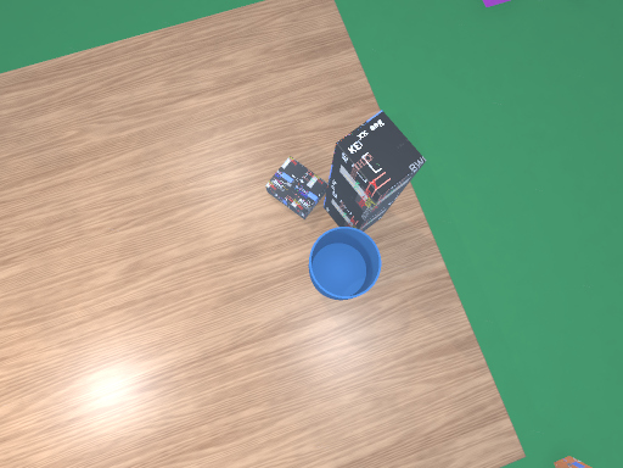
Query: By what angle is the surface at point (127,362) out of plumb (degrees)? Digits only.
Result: 90
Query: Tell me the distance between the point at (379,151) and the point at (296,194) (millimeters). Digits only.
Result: 224
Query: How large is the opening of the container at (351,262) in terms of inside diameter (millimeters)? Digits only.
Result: 91
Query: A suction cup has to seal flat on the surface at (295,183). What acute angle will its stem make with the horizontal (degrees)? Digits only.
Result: 90
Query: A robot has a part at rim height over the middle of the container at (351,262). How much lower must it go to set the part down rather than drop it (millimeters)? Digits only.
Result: 91
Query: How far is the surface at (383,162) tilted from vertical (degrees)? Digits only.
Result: 90
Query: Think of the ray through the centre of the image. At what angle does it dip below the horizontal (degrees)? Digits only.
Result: 78
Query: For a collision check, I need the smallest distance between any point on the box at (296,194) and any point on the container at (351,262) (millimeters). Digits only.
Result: 50
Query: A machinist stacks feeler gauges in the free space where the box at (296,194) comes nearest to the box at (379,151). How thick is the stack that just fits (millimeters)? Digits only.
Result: 11
